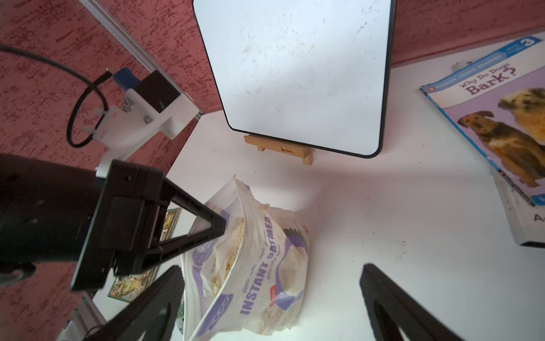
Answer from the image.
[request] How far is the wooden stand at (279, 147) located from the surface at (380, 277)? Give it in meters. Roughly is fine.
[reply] 0.35 m
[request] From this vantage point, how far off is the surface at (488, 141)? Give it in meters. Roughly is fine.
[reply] 0.26 m
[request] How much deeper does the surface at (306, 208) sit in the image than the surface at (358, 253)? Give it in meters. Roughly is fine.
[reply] 0.08 m
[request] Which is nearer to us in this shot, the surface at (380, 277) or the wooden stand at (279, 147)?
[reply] the surface at (380, 277)
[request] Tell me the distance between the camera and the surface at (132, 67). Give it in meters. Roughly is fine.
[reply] 0.71 m
